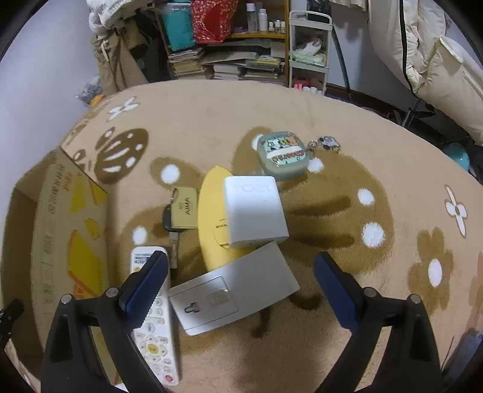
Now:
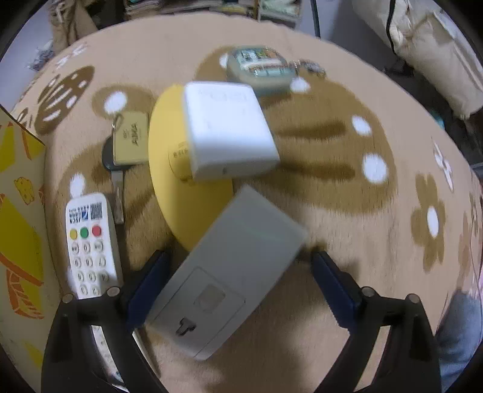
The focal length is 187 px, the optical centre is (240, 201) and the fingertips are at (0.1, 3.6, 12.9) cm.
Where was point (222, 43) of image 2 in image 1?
[255, 124]
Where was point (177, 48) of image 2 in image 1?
[218, 126]
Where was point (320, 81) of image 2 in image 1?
[333, 157]
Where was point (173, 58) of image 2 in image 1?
[215, 138]
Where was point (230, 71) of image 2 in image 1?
[259, 157]
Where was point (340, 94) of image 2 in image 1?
[349, 169]
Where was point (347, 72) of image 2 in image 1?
[361, 139]
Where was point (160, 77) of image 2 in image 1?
[206, 158]
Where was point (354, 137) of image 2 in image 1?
[357, 209]
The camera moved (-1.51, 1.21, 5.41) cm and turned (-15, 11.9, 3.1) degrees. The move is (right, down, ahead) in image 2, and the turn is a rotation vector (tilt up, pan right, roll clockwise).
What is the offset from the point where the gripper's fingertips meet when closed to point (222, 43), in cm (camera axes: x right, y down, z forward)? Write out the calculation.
Same point in image 1: (255, 124)
Lens distortion: too large to triangulate
Depth ≈ 16.3 cm
Right of the camera ≈ -2.2 cm
Down from the camera ≈ -18.9 cm
Offset = (right, down, depth) − fingertips = (-2.2, -18.9, 16.3) − (0.1, 3.6, 12.9) = (-2.3, -22.5, 3.4) cm
Between the fingers? no
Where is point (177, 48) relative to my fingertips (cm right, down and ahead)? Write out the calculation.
Same point in image 1: (218, 126)
Lens distortion: too large to triangulate
Depth ≈ 15.5 cm
Right of the camera ≈ -7.4 cm
Down from the camera ≈ -18.0 cm
Offset = (right, down, depth) − fingertips = (-7.4, -18.0, 15.5) − (0.1, 3.6, 12.9) = (-7.5, -21.6, 2.6) cm
Between the fingers? no
